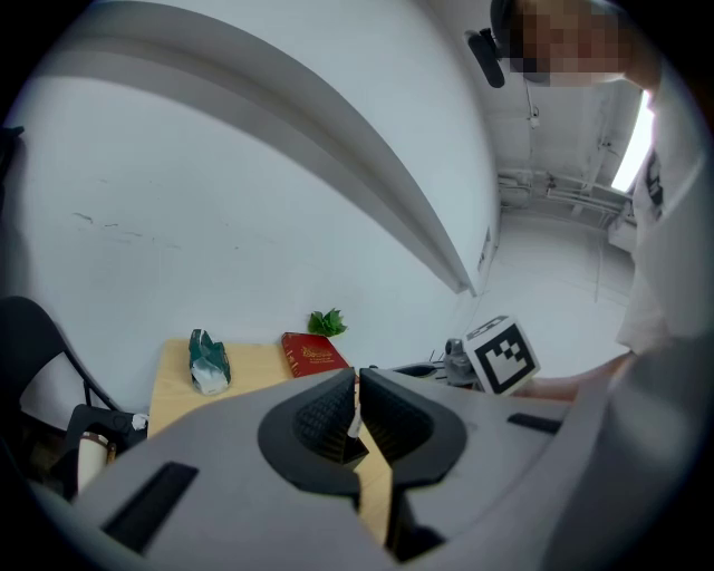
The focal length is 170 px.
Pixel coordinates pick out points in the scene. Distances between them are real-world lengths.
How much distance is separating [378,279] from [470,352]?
718 mm

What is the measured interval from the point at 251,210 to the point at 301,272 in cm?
25.4

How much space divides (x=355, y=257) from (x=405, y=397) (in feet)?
2.164

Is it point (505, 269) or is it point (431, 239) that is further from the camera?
point (505, 269)

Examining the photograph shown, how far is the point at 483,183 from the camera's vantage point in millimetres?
1243

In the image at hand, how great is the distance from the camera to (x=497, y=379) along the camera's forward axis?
11.6cm

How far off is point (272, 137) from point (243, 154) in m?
0.098

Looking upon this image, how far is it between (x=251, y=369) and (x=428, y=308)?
4.560ft

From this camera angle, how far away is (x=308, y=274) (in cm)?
58.5

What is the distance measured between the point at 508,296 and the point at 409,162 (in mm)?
2659

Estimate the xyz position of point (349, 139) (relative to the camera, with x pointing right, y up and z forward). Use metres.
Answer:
(-0.025, 0.482, 0.453)

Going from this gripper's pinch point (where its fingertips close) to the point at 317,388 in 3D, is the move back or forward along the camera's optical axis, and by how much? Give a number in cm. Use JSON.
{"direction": "back", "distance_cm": 3.5}

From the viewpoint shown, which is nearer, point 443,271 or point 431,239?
point 431,239

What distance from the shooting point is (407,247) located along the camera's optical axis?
36.57 inches

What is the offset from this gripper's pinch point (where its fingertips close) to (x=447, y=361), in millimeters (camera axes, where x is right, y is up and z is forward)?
(105, -42, 76)

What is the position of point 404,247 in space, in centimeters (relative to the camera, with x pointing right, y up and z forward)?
(26.2, 21.6, 90.7)

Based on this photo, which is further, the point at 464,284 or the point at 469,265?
the point at 464,284

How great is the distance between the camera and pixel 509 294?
80.20 inches

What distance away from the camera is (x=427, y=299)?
4.426 ft

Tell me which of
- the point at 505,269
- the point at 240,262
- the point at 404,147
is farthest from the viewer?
the point at 505,269

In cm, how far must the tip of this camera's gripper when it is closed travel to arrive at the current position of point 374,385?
2.4

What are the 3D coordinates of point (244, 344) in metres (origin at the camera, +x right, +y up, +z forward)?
(-0.375, -0.195, 0.485)

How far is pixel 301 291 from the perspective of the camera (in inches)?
23.13

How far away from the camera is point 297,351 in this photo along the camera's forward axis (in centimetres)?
50.4

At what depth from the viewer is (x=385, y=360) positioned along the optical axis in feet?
3.887

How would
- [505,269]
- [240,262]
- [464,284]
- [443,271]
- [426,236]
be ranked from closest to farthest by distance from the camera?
[240,262]
[426,236]
[443,271]
[464,284]
[505,269]

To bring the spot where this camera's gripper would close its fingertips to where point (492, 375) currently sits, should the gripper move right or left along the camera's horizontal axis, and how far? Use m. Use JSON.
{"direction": "right", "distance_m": 0.116}
